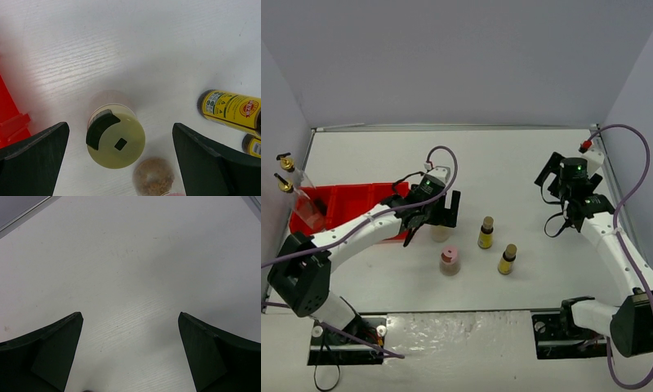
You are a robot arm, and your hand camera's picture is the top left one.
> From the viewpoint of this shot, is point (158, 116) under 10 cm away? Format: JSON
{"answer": false}
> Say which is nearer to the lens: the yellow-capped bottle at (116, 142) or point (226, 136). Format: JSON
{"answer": "yellow-capped bottle at (116, 142)"}
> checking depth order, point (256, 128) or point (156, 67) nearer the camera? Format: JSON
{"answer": "point (256, 128)"}
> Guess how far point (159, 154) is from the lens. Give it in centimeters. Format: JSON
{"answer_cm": 25.7}
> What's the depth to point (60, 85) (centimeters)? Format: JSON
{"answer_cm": 22.4}
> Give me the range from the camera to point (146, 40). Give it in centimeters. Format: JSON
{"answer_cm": 23.5}
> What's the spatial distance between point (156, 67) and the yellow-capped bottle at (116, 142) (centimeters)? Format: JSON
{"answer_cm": 13.6}
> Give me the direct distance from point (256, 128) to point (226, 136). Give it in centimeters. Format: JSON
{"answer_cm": 11.4}
